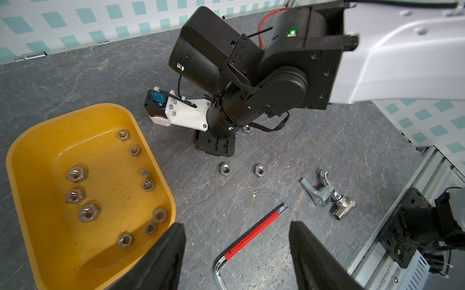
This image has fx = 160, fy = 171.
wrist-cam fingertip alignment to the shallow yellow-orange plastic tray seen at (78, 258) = Left 23.6cm, then down 17.1cm
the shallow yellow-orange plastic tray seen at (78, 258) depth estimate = 24.5cm
